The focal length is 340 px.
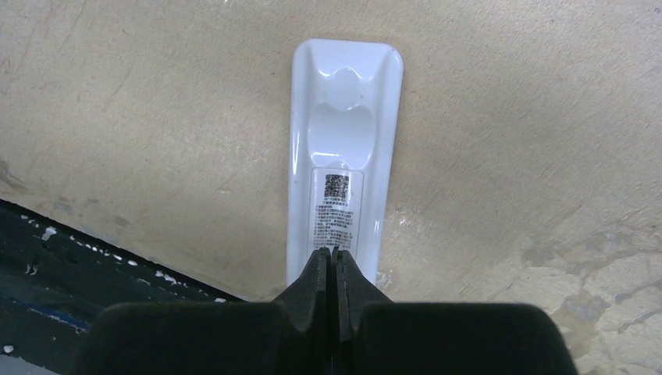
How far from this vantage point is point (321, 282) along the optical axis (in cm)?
10.0

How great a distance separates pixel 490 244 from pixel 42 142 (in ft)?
0.836

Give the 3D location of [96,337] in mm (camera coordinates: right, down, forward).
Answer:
(-23, 14, 32)

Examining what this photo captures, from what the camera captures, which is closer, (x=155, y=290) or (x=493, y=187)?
(x=493, y=187)

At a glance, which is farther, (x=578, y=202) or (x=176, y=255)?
(x=176, y=255)

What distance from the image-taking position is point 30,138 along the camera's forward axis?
18.7cm

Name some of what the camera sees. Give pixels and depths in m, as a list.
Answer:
- remote control (343,148): 0.151 m

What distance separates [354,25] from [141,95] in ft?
0.374

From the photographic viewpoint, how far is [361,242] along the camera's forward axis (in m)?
0.167

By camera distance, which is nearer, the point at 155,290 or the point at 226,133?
the point at 226,133

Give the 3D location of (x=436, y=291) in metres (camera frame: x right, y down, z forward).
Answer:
(0.058, 0.057, 0.197)

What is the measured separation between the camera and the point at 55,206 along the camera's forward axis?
200 millimetres

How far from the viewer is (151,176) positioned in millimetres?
188

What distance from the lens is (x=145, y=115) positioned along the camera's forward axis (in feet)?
0.581

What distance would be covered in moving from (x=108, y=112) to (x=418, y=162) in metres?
0.165

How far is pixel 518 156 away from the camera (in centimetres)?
16.8

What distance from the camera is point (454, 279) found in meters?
0.193

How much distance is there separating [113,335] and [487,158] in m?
0.171
